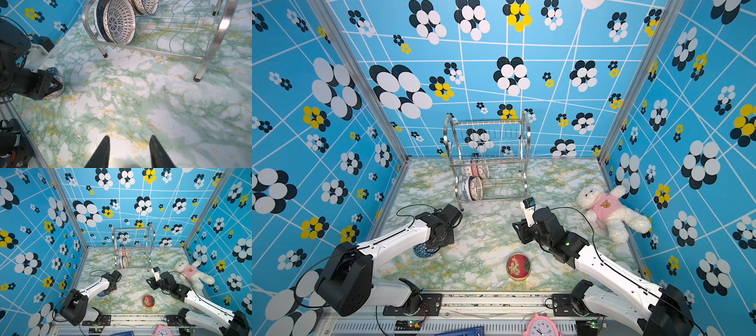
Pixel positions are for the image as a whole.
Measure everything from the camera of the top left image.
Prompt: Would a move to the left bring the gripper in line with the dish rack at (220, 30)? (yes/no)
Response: No.

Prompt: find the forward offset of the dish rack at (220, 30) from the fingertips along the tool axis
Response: 11.5 centimeters.

